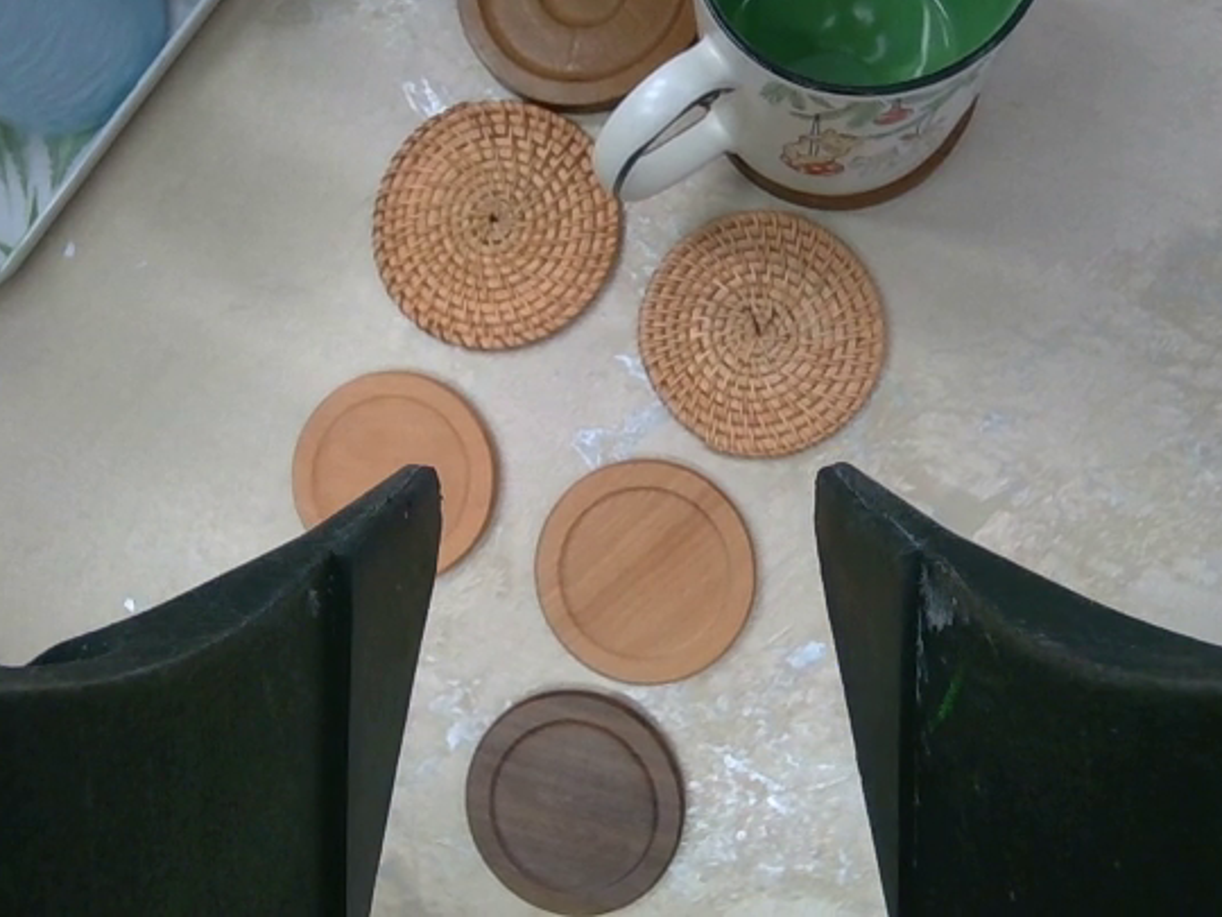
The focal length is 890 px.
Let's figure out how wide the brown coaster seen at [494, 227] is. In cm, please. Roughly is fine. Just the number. 11
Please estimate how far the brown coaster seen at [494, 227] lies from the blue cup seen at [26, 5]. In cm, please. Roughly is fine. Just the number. 19
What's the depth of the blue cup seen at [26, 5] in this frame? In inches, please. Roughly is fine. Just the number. 13
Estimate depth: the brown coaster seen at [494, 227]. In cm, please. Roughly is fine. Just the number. 38
